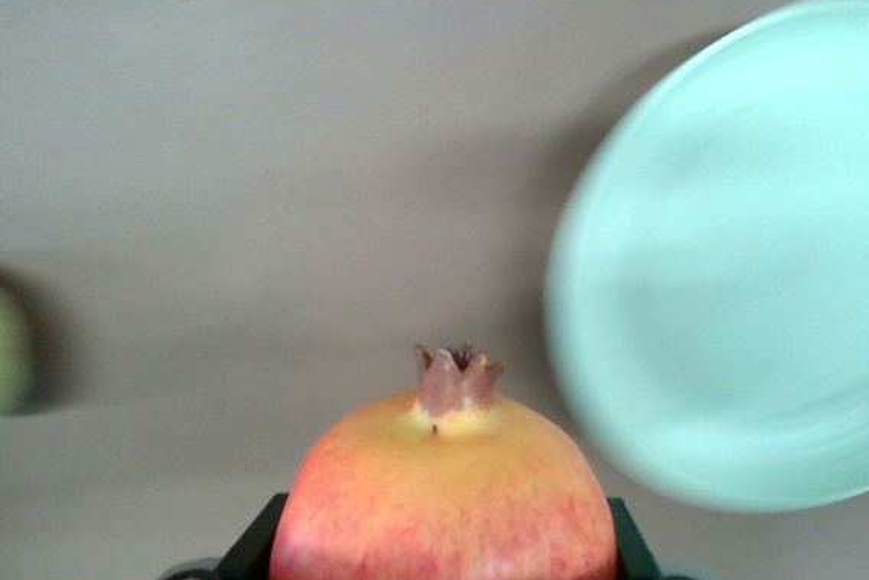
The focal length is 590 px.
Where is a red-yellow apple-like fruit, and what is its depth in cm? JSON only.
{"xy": [447, 533], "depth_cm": 10.2}
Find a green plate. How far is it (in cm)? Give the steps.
Pixel: (762, 308)
Edge pixels: (762, 17), (762, 510)
Size in pixels = 510 − 17 = 493 px
Real size ≈ 22.3 cm
Depth = focal length × real size / size in pixels = 590 × 22.3 / 493 = 26.7 cm
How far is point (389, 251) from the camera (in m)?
0.263
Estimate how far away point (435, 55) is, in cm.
23.9
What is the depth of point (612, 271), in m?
0.261
